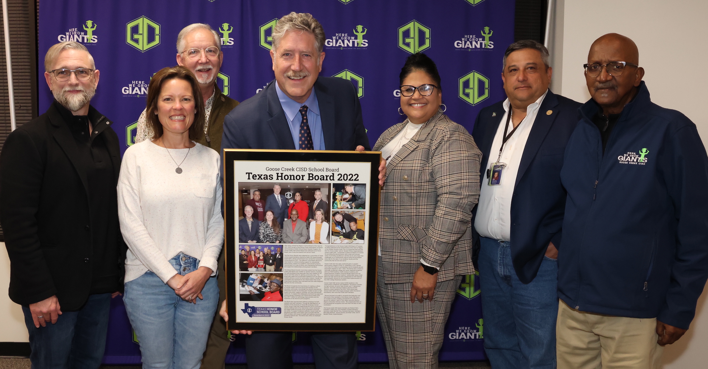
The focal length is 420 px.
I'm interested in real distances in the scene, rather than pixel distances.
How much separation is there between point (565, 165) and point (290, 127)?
1.47m

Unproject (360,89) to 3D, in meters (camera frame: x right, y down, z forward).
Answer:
(0.06, -0.85, 3.76)

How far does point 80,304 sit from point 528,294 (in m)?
2.46

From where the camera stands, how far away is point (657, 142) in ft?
6.46

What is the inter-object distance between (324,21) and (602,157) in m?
2.53

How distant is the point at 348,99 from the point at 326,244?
81cm

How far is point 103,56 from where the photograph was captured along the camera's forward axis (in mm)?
3639

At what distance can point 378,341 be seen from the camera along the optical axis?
385 cm

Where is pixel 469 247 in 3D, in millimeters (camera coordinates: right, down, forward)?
(679, 370, 2477)

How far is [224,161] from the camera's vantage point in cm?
183

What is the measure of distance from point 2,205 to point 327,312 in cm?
173

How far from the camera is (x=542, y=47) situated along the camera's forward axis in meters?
2.56

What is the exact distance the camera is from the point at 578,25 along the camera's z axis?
11.1 feet

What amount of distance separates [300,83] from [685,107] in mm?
2984

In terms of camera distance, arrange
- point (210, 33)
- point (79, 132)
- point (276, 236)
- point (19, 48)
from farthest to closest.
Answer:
1. point (19, 48)
2. point (210, 33)
3. point (79, 132)
4. point (276, 236)

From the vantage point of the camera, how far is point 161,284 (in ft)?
6.82

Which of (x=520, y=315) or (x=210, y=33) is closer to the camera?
(x=520, y=315)

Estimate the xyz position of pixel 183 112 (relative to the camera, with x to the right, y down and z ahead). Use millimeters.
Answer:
(-862, -364, 2123)

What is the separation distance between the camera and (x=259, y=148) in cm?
205

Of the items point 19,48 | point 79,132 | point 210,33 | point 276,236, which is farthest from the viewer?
point 19,48

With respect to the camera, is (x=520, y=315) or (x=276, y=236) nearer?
(x=276, y=236)

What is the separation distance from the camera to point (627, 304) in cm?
201

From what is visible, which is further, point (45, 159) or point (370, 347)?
point (370, 347)
